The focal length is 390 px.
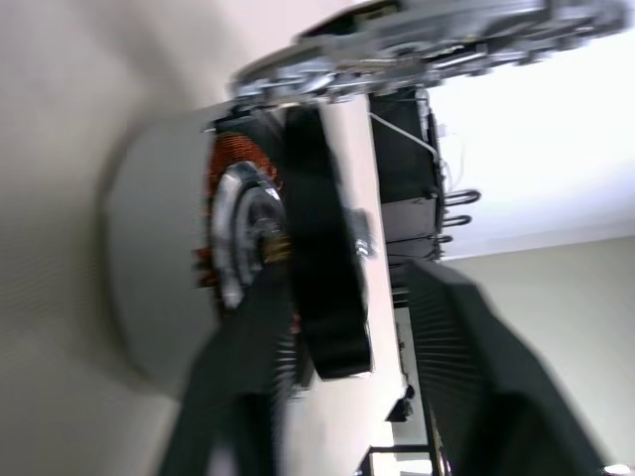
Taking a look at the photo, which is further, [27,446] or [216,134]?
[216,134]

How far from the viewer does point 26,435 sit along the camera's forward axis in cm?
7.1

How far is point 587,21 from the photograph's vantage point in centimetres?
7.2

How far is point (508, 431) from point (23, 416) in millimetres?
86

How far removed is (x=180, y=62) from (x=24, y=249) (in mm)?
86

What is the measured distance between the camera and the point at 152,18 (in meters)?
0.121

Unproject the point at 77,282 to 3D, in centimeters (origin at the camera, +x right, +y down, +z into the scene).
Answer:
(-5.2, 0.9, 8.4)

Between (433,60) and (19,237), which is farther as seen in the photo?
(433,60)

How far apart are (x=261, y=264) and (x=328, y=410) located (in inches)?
6.69

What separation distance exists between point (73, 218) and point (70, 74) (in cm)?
3.4

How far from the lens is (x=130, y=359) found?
0.095 m

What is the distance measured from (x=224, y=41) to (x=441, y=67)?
0.096 meters

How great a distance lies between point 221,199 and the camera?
0.100m

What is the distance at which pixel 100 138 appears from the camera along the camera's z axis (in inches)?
3.74

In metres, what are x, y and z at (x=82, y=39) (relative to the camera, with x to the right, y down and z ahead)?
(-0.057, -0.049, 0.094)

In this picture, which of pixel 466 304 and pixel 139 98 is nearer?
pixel 466 304

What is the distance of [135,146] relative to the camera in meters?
0.094

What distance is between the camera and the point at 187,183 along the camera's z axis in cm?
8.2

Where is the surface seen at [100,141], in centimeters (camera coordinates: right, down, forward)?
(-5.3, -2.4, 9.5)

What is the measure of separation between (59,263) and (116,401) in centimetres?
3.5

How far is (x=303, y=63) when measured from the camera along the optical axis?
7.3 centimetres
